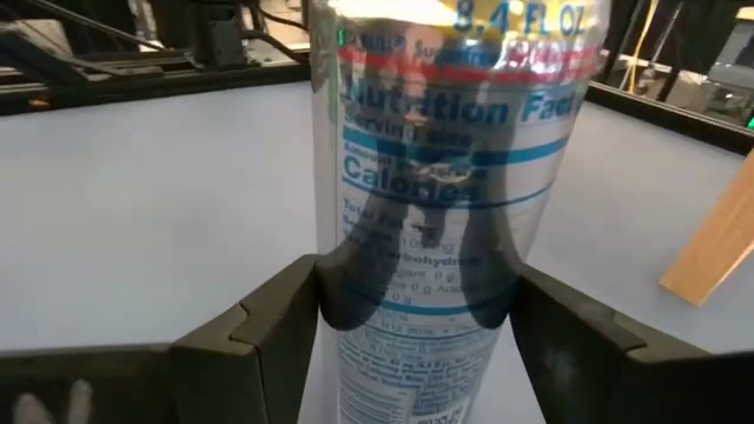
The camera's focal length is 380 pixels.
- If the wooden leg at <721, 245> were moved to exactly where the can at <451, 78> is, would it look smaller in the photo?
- no
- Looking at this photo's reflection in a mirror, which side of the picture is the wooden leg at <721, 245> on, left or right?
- left
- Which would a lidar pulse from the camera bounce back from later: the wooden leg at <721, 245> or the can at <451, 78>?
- the wooden leg
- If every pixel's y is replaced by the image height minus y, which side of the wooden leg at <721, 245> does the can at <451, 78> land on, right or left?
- left
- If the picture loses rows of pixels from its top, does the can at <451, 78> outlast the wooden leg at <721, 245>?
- no
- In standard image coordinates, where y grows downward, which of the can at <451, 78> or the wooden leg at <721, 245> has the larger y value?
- the wooden leg
